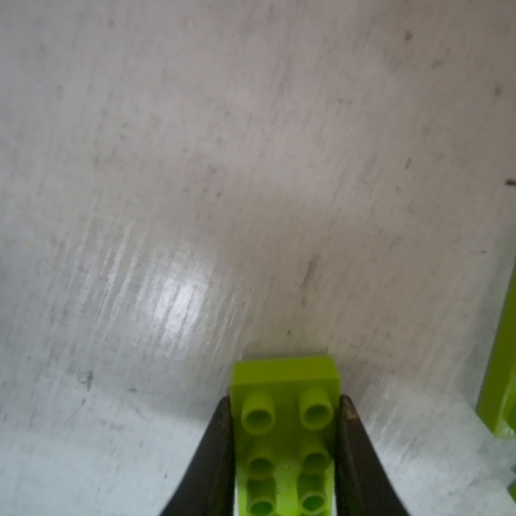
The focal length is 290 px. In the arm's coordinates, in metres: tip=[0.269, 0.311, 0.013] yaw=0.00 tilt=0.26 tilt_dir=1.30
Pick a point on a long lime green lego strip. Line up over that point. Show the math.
Long lime green lego strip: at (285, 380)
Going straight down, the gripper lands at: (287, 417)
Offset right in the image: about -0.001 m
Offset up in the image: about 0.018 m
Image right, in the arm's axes = (cos(yaw), sin(yaw)) = (cos(0.00), sin(0.00)) = (1.000, 0.000)
Image up, in the arm's axes = (-sin(yaw), cos(yaw)) = (0.000, 1.000)
Move = offset right * image right + offset up * image up = -0.001 * (1.000, 0.000) + 0.018 * (0.000, 1.000) = (-0.001, 0.018) m
Goal = tip + move = (0.269, 0.311) + (-0.001, 0.018) = (0.268, 0.329) m
Distance to move = sqrt((-0.001)^2 + 0.018^2) = 0.018 m
Lined up before moving (within 0.02 m)? 0.018 < 0.02, so yes
